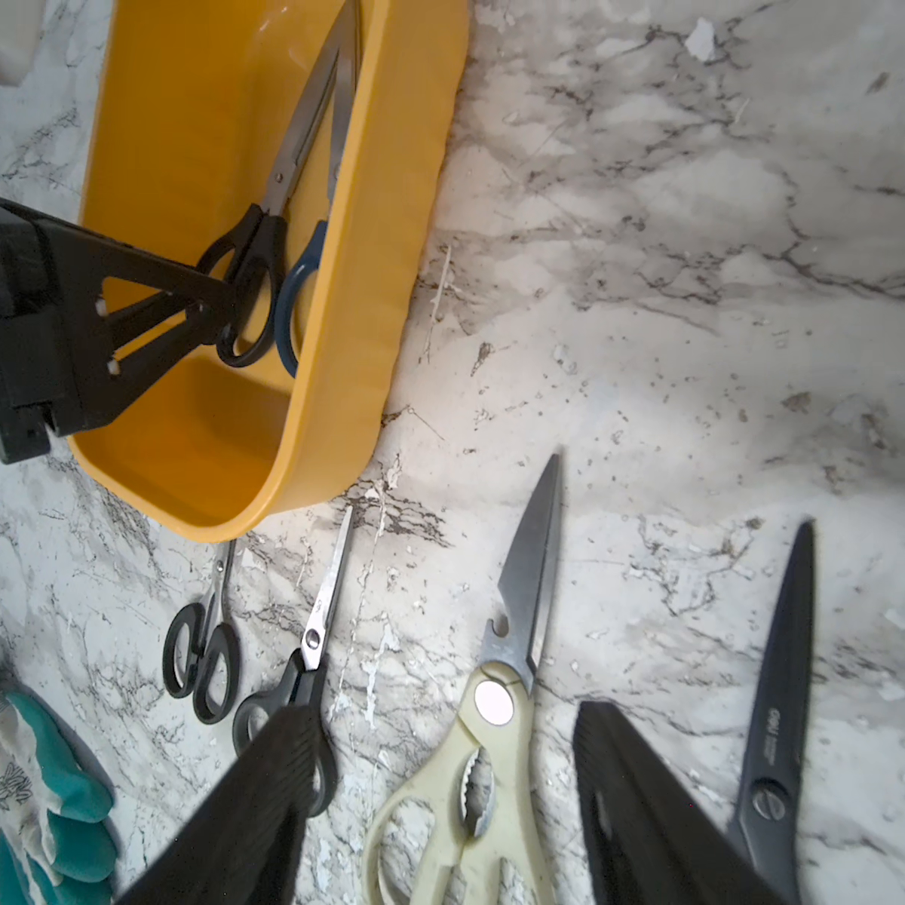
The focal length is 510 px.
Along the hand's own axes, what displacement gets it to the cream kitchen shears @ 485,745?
right 2.0 centimetres, then down 8.9 centimetres, then forward 6.1 centimetres
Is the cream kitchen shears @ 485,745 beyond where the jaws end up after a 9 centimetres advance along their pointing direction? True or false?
false
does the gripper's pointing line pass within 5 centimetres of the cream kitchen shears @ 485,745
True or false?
false
